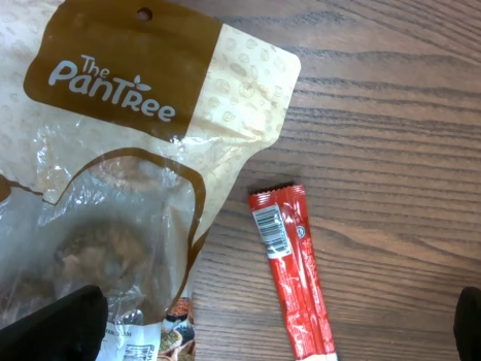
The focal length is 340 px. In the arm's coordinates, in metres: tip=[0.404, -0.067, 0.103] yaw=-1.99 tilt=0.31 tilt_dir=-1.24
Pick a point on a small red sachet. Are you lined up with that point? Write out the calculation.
Small red sachet: pixel (279, 209)
Where the gripper would land: (232, 198)
Offset right in the picture ≈ 0.026 m
Offset up in the picture ≈ -0.006 m
Picture right, in the arm's axes = (cos(yaw), sin(yaw)) = (cos(-1.99), sin(-1.99)) = (-0.407, -0.913)
Picture up, in the arm's axes = (-sin(yaw), cos(yaw)) = (0.913, -0.407)
Move = offset right × picture right + offset up × picture up = 0.026 × (-0.407, -0.913) + (-0.006) × (0.913, -0.407) = (-0.016, -0.021) m
Target = tip + move = (0.404, -0.067) + (-0.016, -0.021) = (0.388, -0.088) m
Length of the move = √((-0.016)² + (-0.021)²) = 0.026 m
Lined up (within 0.02 m)? 0.026 ≥ 0.02, so no
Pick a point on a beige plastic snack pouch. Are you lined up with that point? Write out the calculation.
Beige plastic snack pouch: pixel (118, 97)
Where the gripper would land: (232, 198)
Offset right in the picture ≈ -0.053 m
Offset up in the picture ≈ 0.057 m
Picture right, in the arm's axes = (cos(yaw), sin(yaw)) = (cos(-1.99), sin(-1.99)) = (-0.407, -0.913)
Picture up, in the arm's axes = (-sin(yaw), cos(yaw)) = (0.913, -0.407)
Move = offset right × picture right + offset up × picture up = -0.053 × (-0.407, -0.913) + 0.057 × (0.913, -0.407) = (0.074, 0.025) m
Target = tip + move = (0.404, -0.067) + (0.074, 0.025) = (0.478, -0.042) m
Length of the move = √(0.074² + 0.025²) = 0.078 m
Lined up (within 0.02 m)? 0.078 ≥ 0.02, so no
